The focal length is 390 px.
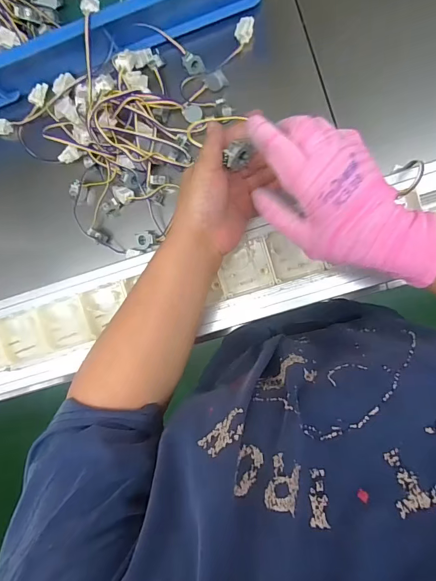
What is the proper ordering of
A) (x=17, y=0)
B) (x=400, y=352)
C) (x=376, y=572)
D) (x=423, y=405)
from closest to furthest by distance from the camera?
(x=376, y=572), (x=423, y=405), (x=400, y=352), (x=17, y=0)

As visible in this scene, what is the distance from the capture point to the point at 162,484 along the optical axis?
231 mm

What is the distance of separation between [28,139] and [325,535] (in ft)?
2.022

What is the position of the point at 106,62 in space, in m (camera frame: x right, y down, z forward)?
(-0.142, -0.292, 0.492)

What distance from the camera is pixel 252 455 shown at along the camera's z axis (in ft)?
0.770

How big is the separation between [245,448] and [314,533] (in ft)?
0.190

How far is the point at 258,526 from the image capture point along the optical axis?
0.659 ft

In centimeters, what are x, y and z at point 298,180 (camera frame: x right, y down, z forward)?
(5.6, -7.8, 27.1)

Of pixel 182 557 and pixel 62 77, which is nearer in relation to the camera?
pixel 182 557

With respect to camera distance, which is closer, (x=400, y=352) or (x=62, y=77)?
(x=400, y=352)

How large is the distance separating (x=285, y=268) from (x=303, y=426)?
182 millimetres

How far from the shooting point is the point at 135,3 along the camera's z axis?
46.3 centimetres

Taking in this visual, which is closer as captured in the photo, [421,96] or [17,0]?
[17,0]

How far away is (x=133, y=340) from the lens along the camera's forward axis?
0.312m

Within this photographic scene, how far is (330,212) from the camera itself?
0.895 feet

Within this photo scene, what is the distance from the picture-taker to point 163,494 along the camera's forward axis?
0.225 m

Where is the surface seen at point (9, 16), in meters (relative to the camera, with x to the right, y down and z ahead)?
(-0.261, -0.343, 0.482)

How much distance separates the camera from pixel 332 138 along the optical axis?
278mm

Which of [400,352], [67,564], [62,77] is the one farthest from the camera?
[62,77]

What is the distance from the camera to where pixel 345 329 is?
34.9 centimetres

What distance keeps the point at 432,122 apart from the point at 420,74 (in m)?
0.072

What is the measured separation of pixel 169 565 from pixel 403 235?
253mm

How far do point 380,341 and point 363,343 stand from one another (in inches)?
0.50
